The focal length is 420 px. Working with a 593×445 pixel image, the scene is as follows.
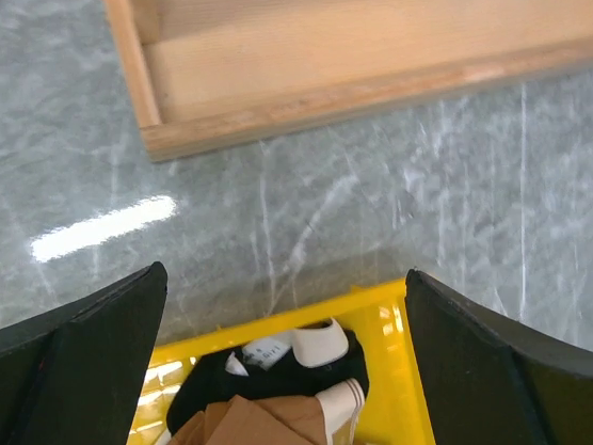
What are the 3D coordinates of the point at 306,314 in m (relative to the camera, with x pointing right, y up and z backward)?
(0.008, -0.071, -0.321)

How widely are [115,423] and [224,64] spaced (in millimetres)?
318

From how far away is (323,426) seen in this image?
31.4cm

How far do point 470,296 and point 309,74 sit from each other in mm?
276

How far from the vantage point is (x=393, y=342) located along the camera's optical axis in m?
0.404

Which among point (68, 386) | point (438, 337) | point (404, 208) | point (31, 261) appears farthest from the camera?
point (404, 208)

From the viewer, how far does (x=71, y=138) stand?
335mm

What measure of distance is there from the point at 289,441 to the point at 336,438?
4.4cm

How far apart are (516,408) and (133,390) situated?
102mm

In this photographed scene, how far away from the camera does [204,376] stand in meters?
0.328

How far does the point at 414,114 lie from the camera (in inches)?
16.54

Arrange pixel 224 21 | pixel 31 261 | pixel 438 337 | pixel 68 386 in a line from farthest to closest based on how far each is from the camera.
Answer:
pixel 224 21 > pixel 31 261 > pixel 438 337 > pixel 68 386

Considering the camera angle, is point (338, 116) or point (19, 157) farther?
point (338, 116)

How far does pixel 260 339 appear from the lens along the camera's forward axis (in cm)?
34.4

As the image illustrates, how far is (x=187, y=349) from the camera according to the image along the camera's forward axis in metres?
0.292

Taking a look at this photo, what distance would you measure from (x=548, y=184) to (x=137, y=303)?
18.87 inches

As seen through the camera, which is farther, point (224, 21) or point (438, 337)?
point (224, 21)

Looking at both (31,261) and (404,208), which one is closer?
(31,261)

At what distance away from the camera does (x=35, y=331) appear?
0.285 feet

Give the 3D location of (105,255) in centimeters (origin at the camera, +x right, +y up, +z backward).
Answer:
(-15.5, -2.7, -33.8)

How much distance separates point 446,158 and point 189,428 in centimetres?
34.2

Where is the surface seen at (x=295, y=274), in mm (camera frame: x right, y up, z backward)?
(0, -48, -381)

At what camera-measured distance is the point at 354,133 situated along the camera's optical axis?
0.401m
